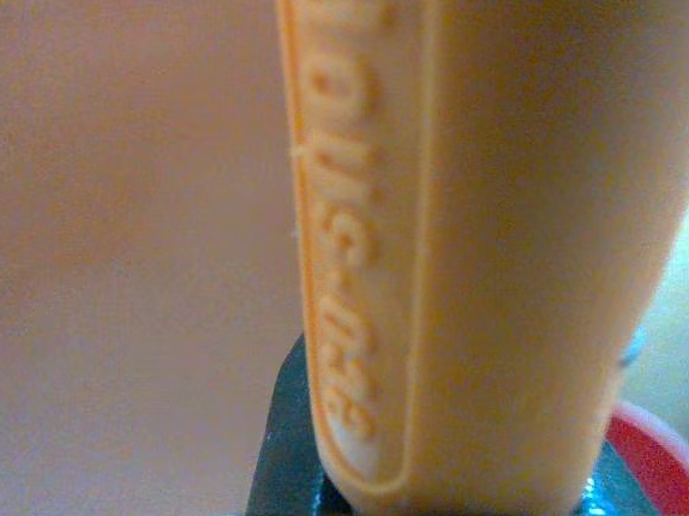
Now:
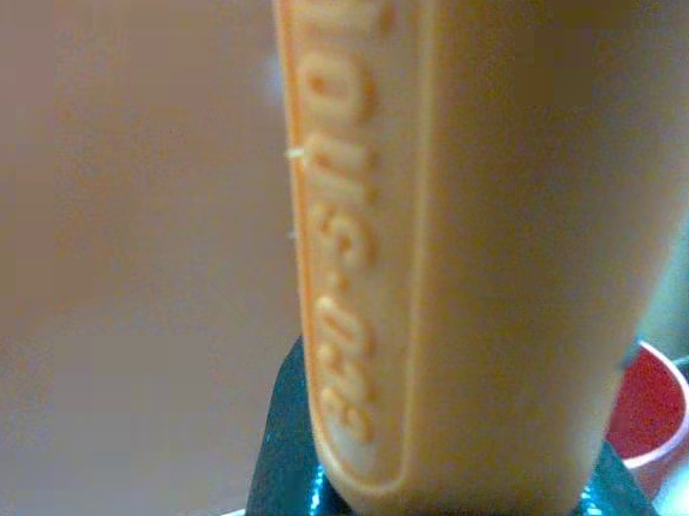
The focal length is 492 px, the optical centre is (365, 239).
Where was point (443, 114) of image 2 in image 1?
moved
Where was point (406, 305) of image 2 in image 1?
moved
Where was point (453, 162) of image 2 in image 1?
moved
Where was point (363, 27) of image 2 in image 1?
moved
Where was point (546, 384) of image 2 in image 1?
moved
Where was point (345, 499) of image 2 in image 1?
moved
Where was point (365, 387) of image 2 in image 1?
moved
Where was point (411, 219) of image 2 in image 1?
moved
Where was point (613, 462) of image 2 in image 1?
on the gripper
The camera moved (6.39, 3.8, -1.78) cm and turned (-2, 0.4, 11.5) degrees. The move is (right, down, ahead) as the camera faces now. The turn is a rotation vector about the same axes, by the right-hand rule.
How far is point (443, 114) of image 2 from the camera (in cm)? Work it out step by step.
Match in image 1: it moved, so can't triangulate
Estimated depth ≈ 4.9 cm
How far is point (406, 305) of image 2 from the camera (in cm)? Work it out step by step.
Match in image 1: it moved, so can't triangulate
Estimated depth ≈ 5.7 cm
